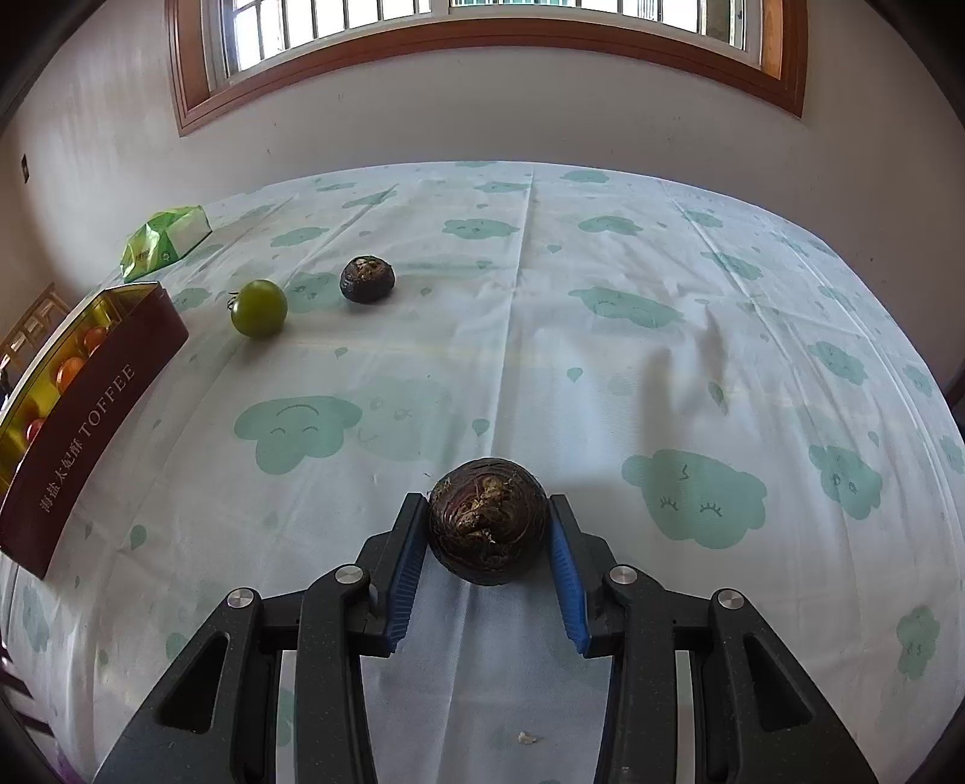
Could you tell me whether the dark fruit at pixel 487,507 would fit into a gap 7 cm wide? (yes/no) Yes
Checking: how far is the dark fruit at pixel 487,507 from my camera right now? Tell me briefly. 10.3 cm from the camera.
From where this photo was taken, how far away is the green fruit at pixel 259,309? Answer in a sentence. It's 18.8 cm away.
